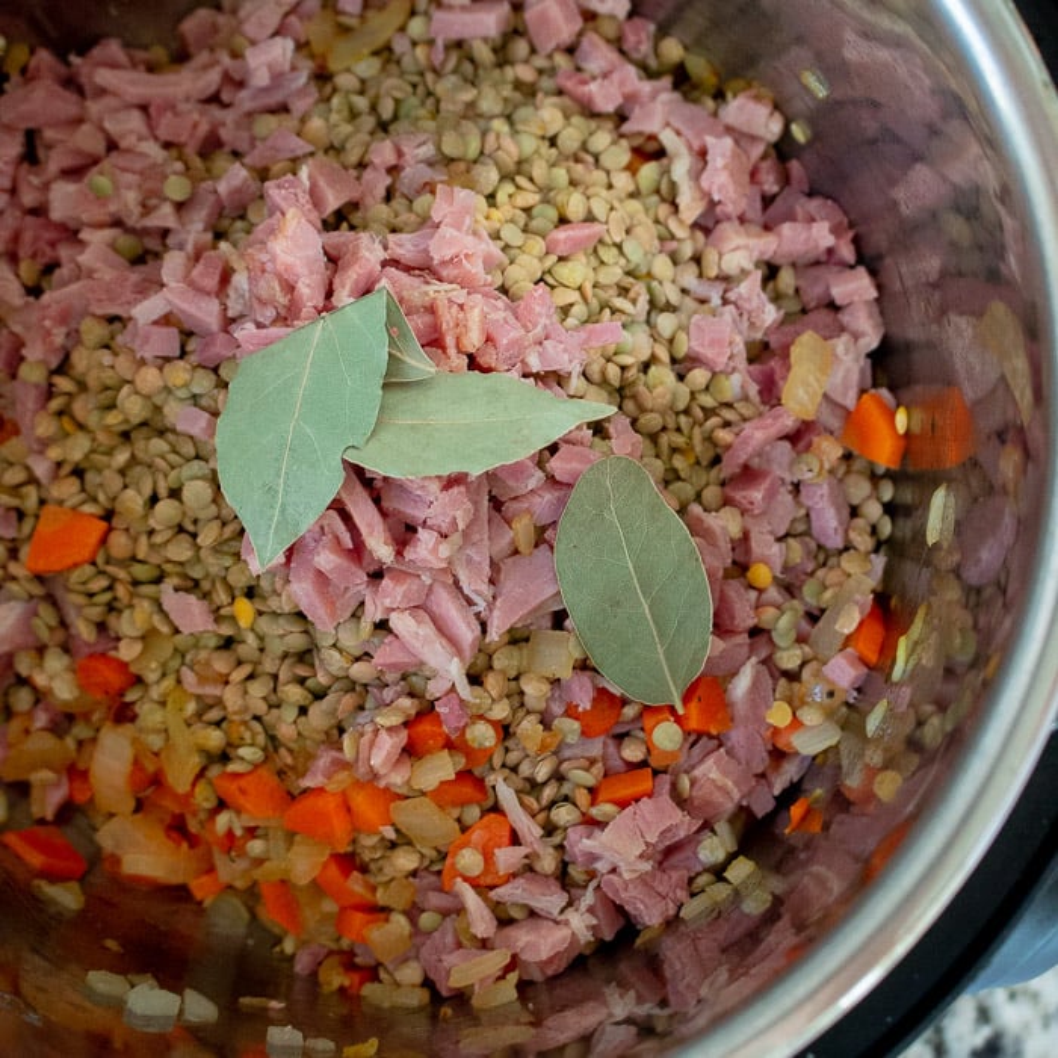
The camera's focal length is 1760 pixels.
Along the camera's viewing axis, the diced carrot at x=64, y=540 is 387mm out.
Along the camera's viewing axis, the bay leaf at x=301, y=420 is 355mm out.
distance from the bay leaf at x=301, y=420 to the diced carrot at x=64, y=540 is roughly 69mm
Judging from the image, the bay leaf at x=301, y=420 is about 56mm long.
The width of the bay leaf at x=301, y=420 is 29mm.
